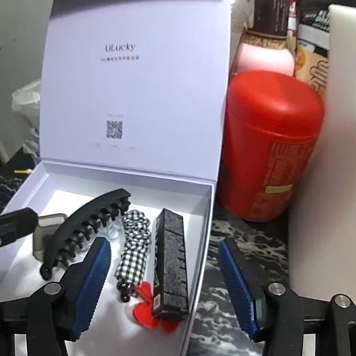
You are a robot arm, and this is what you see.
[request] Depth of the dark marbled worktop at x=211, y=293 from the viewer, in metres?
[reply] About 0.212 m from the camera.
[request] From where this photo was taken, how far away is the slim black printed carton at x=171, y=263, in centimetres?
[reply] Close to 19.7 cm.
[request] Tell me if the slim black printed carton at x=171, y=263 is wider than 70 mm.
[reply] no
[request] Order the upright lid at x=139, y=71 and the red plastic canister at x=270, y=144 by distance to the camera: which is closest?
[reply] Going with the red plastic canister.
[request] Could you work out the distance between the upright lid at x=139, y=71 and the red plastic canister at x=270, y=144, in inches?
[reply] Roughly 5.7 in.
